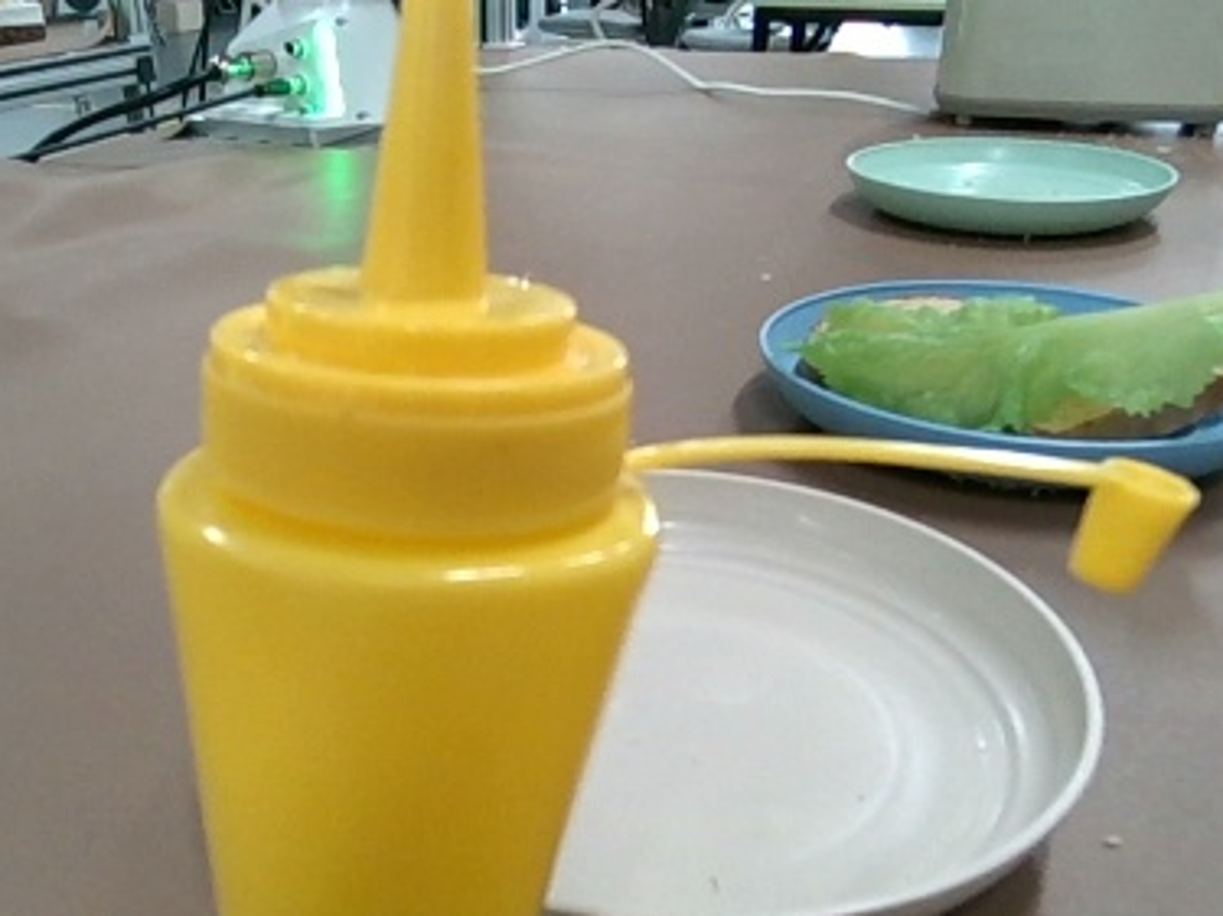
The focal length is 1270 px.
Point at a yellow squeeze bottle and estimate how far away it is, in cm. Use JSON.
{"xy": [409, 532], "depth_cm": 8.2}
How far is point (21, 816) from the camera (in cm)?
28.9
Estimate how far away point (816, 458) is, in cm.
41.4
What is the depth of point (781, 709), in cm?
31.1
